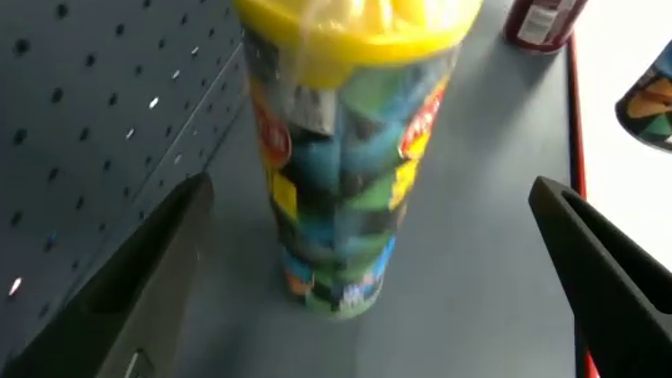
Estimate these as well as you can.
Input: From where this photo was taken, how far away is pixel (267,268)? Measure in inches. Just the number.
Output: 11.1
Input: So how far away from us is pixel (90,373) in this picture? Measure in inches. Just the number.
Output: 2.6
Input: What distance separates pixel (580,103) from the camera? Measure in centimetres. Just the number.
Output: 37.7
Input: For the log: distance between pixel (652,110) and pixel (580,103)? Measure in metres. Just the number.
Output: 0.072
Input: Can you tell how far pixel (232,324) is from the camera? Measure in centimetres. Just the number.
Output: 25.9
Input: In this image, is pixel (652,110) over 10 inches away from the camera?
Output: Yes.
